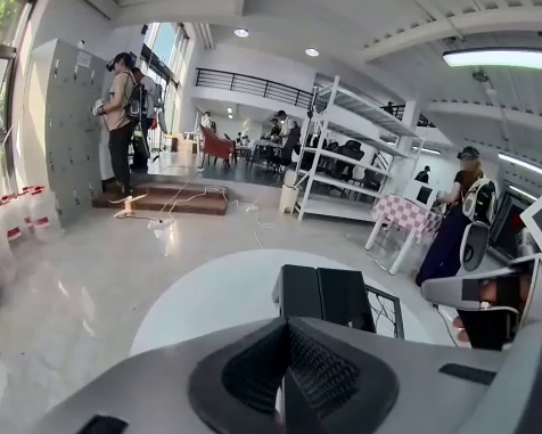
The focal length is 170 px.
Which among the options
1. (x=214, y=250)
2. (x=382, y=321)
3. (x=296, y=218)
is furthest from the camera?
(x=296, y=218)

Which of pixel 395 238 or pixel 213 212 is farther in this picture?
pixel 395 238

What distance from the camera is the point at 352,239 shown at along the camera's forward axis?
219.7 centimetres

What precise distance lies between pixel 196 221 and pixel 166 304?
1782 mm

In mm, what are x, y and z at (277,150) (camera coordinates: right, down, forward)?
(120, -1399, 3551)

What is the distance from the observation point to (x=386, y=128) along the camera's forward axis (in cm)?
261.0

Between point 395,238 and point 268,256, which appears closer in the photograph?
point 268,256

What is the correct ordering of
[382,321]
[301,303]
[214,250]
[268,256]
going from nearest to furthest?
[301,303] < [382,321] < [268,256] < [214,250]

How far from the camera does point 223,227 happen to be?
6.165 ft

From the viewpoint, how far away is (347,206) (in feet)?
9.767

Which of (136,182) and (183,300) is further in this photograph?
(136,182)

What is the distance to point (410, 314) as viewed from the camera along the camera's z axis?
268mm

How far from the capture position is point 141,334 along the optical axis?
0.565 ft

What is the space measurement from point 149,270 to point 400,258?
7.348 feet

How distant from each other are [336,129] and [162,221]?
259.3cm

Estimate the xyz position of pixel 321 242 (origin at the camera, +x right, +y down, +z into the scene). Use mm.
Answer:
(610, 299, 1994)

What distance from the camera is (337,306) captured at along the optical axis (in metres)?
0.180

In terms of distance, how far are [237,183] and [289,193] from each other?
814 mm

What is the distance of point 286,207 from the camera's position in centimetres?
263.0

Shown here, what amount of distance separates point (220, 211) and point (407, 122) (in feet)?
12.373

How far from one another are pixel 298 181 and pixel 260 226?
1012mm

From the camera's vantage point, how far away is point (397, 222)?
59.53 inches

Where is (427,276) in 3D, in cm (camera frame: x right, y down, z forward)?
(162.1, 58.1, 130.7)
